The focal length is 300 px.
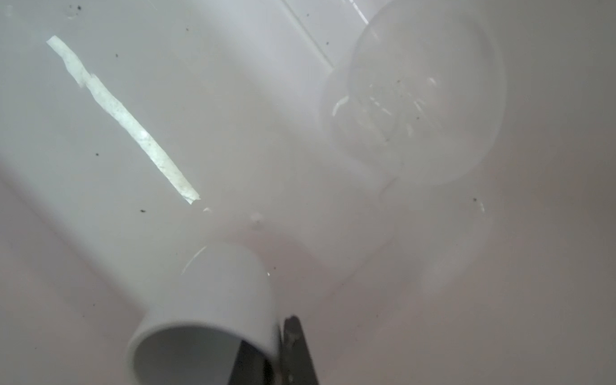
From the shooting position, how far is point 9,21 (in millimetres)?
101

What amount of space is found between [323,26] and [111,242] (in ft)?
0.422

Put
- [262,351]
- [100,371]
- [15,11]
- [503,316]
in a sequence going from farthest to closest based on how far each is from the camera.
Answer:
[503,316] > [100,371] > [15,11] > [262,351]

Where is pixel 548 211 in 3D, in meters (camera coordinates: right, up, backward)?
(0.120, -0.008, -0.172)

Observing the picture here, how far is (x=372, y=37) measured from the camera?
0.130 m

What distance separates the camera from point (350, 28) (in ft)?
0.424

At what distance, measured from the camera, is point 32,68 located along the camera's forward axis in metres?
0.106

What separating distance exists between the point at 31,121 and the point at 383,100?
0.151 meters

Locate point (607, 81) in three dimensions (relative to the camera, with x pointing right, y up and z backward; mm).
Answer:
(144, 52, -163)

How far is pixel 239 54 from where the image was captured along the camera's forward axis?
12.3 cm

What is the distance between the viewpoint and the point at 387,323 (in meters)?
0.163

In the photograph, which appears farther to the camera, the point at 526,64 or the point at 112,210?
the point at 526,64

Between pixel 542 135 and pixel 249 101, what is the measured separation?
0.469 ft

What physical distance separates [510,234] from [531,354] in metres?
0.066

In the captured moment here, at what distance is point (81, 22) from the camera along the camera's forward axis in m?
0.107

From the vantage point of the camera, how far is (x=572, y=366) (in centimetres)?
19.3

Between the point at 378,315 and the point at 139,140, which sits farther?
the point at 378,315

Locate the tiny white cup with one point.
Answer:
(205,328)
